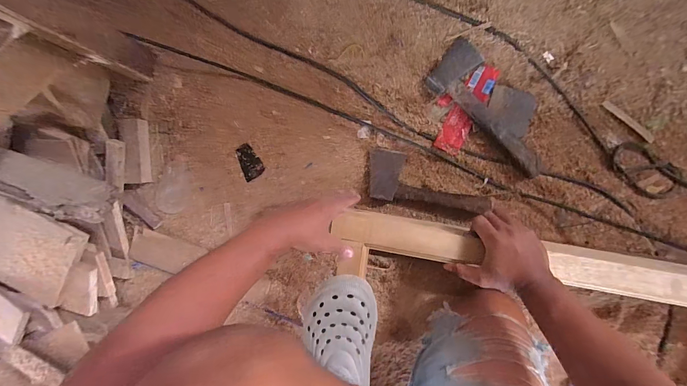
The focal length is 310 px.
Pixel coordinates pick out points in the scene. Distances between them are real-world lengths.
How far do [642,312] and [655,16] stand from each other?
24.69 inches

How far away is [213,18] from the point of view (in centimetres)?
75.1

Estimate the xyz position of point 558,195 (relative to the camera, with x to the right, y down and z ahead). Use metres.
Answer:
(0.451, 0.006, 0.650)

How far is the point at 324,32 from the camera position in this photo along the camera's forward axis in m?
0.70

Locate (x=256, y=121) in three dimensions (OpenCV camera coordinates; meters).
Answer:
(-0.203, -0.166, 0.723)

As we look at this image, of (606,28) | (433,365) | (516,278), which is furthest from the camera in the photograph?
(606,28)

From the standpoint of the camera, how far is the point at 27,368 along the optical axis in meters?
0.61

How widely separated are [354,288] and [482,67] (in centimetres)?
54.1

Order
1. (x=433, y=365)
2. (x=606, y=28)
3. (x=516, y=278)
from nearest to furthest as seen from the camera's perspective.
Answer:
1. (x=516, y=278)
2. (x=433, y=365)
3. (x=606, y=28)

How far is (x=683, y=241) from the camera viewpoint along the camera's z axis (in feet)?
2.09

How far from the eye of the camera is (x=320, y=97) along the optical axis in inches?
27.88

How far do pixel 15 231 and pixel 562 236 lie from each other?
108.0cm

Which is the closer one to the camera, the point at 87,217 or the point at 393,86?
the point at 87,217

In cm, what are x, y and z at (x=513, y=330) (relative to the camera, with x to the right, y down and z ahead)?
(29.3, 23.7, 53.4)

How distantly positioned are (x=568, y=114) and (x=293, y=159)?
0.61 metres

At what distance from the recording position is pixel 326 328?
20.02 inches

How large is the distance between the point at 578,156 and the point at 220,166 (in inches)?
31.27

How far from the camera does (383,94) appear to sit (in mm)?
689

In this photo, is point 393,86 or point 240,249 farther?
point 393,86

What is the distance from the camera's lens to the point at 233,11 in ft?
2.45

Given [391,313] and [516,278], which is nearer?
[516,278]

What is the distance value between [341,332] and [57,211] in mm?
547

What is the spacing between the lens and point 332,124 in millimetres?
706
